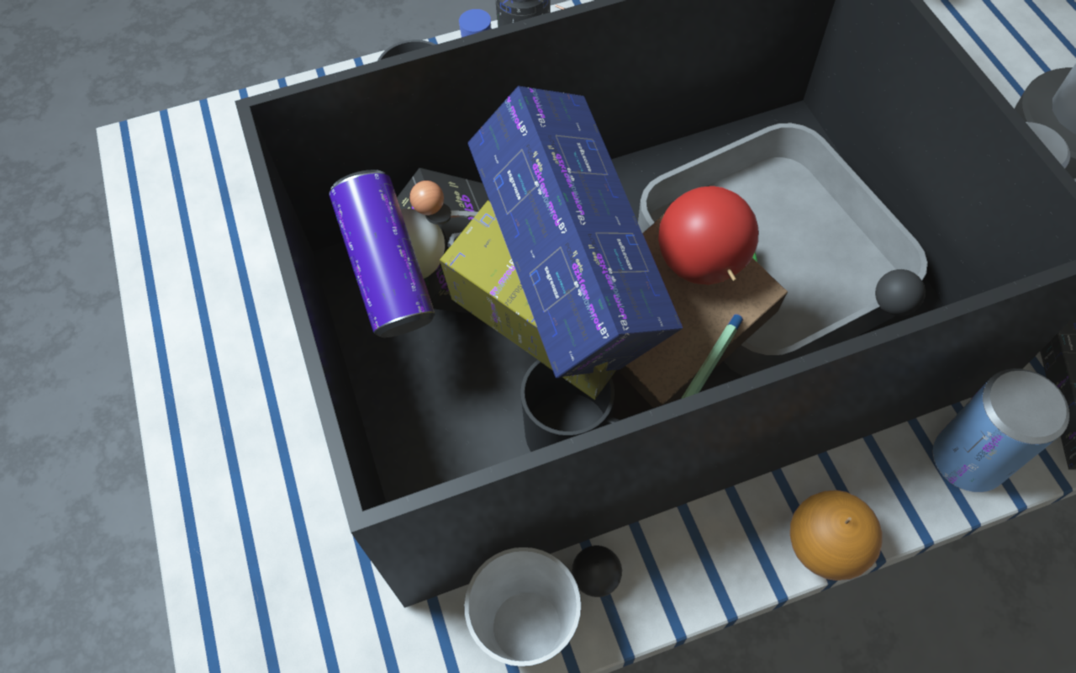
Camera distance of the surface at (329,583)? No need to be exact. Say it as you would aloud.
Answer:
Seven hundred eighty-six millimetres.
From the camera, how far is the can at (1000,430)? No need to be exact. Say it as you would aloud.
Answer:
Seven hundred eleven millimetres.
The surface at (320,64) and the surface at (487,421): which one is nearer to the camera?
Answer:
The surface at (487,421).
Do you think the surface at (704,375) or the surface at (387,417) is closer to the camera?
Answer:
The surface at (704,375).
in the picture how much farther away the surface at (834,654) is than the ball at (597,570)
No need to be exact. Say it as you would aloud.
Answer:
Five hundred seventy-eight millimetres.
Distance of the pencil at (714,356) from the lens? No need to be exact. Say it as you would aloud.
Answer:
Seven hundred forty-two millimetres.
how far between the can at (1000,430) and the pencil at (714,356)
No need to be exact. Say it as you would aloud.
Answer:
Two hundred thirty millimetres.
Any idea how far the surface at (387,417) is from the ball at (597,570)? No need to be exact. Say it as you would aloud.
Answer:
Two hundred fifty-two millimetres.
